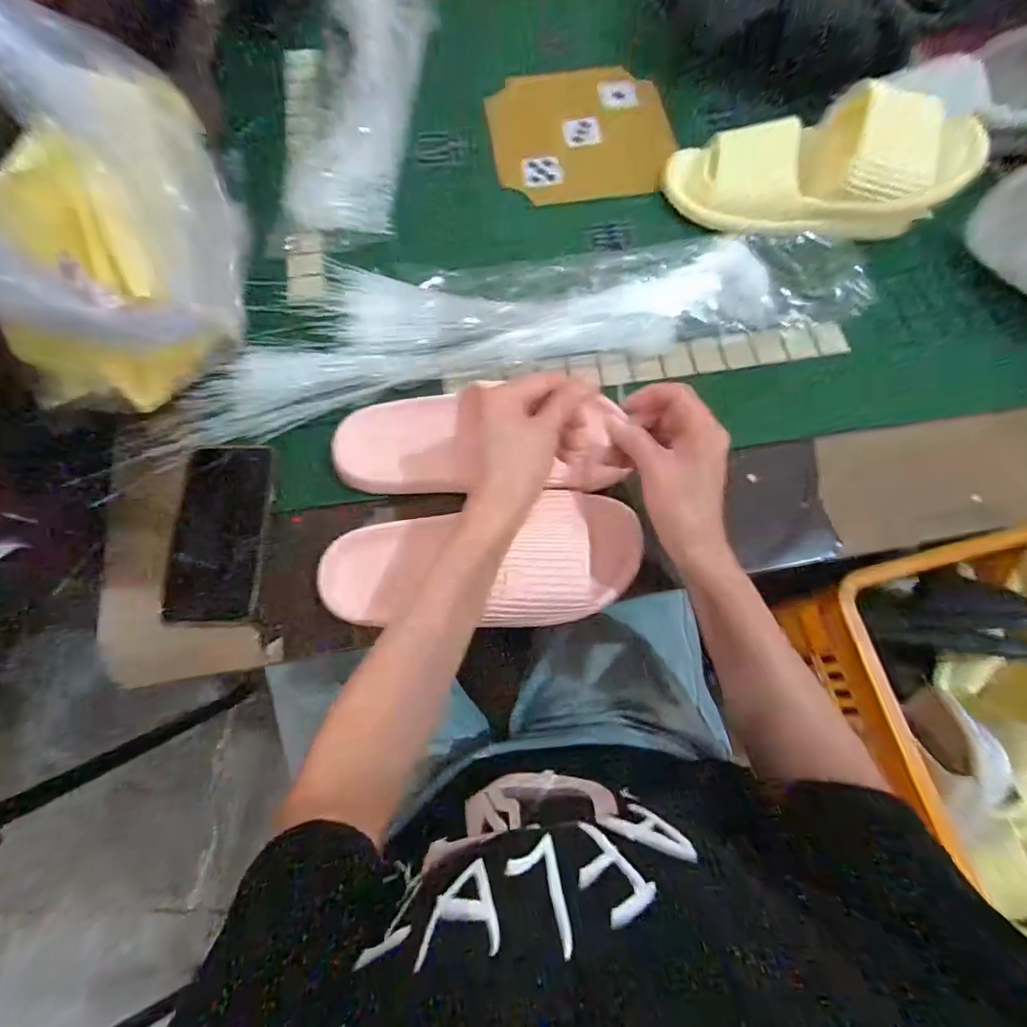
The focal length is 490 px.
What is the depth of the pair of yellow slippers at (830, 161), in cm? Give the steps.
Opposite edges: (694, 223), (979, 120)
Physical span ≈ 29.9 cm
Span in pixels = √((979 − 694)² + (223 − 120)²) = 303 px
Distance = focal length × physical span ÷ span in pixels = 490 × 29.9 ÷ 303 = 48.4 cm
